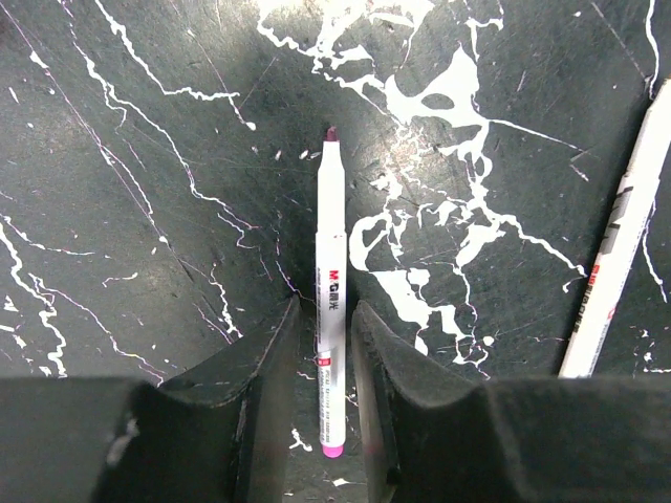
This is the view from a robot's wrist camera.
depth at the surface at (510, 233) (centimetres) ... 14
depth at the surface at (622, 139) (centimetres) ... 13
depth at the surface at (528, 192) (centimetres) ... 14
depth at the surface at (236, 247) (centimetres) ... 14
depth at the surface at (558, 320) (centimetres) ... 16
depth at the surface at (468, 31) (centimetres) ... 11
